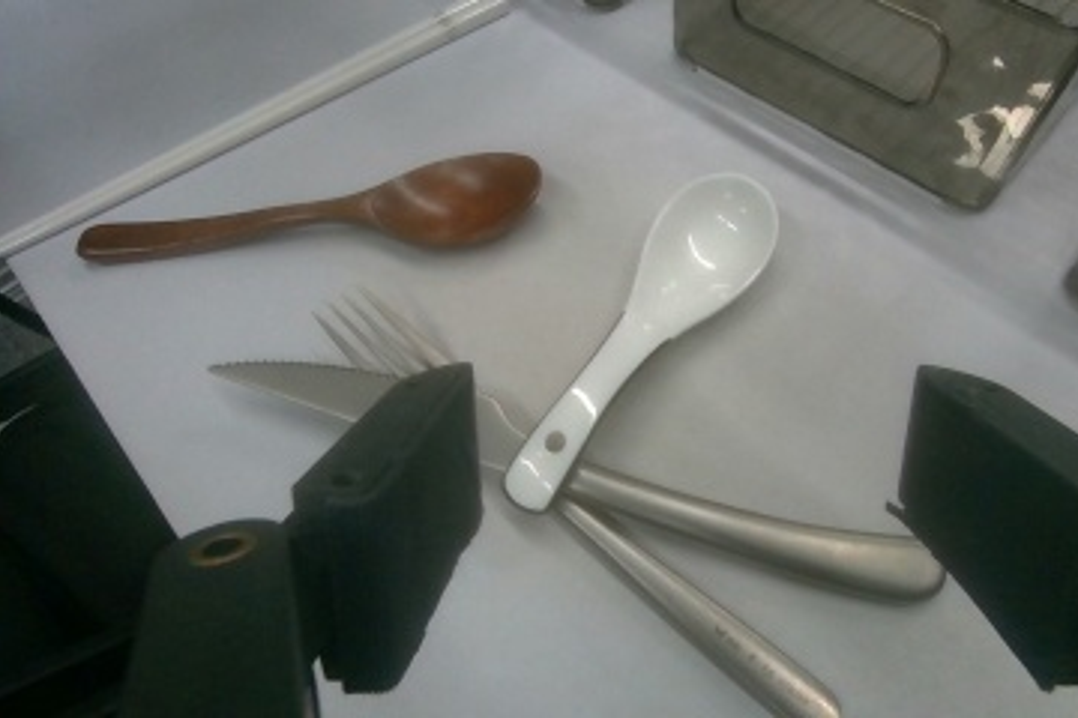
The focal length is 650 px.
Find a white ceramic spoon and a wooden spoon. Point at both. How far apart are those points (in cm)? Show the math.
White ceramic spoon: at (714, 231), depth: about 22.6 cm
Wooden spoon: at (447, 204), depth: about 23.4 cm
Offset in the image plane: about 9.5 cm
Depth offset = 23.4 - 22.6 = 0.8 cm
Straight-line distance = sqrt(offset in the image plane^2 + depth offset^2) = sqrt(9.5^2 + 0.8^2) = 9.5 cm
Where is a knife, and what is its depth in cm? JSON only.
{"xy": [872, 563], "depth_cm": 17.9}
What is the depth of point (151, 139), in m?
0.28
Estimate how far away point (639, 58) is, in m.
0.29
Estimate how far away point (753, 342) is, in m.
0.22
